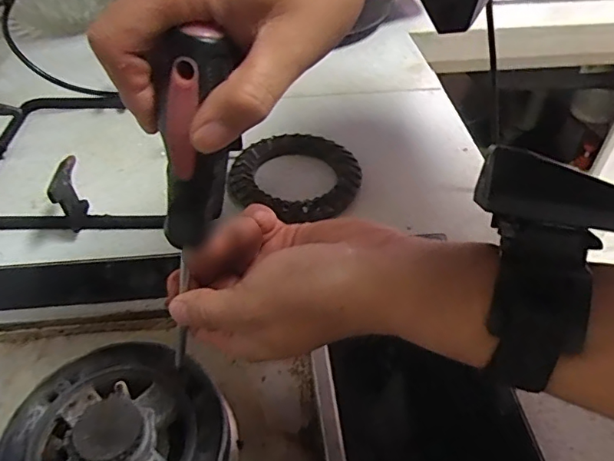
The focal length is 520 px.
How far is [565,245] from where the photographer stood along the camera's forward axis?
8.64 inches

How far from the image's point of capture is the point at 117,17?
192 mm

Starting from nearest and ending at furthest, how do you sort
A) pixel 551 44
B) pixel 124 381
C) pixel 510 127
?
1. pixel 124 381
2. pixel 551 44
3. pixel 510 127

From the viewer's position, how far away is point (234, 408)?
0.337 m

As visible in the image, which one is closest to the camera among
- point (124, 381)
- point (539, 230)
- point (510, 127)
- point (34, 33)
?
point (539, 230)

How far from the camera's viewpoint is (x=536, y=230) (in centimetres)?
22.5

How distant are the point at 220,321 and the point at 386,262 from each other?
0.283ft

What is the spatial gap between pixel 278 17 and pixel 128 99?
7.1 centimetres

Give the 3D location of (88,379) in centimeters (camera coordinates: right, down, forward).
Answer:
(-13.3, 9.1, 31.7)

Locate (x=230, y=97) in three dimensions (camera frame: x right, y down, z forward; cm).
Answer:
(-3.0, -5.2, 20.2)

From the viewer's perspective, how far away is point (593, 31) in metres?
0.772

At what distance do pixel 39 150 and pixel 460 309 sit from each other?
1.544ft

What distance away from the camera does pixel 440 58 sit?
30.42 inches

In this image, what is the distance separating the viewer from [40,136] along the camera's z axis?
542 mm

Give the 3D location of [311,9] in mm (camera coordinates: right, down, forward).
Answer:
(2, -88, 207)

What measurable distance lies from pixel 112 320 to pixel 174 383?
92 mm

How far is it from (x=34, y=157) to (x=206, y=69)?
1.275 ft

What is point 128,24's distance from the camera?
194mm

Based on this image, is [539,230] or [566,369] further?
[539,230]

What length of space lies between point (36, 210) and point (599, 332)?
445 millimetres

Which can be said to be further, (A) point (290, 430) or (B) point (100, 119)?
(B) point (100, 119)

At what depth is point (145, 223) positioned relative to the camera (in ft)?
1.496
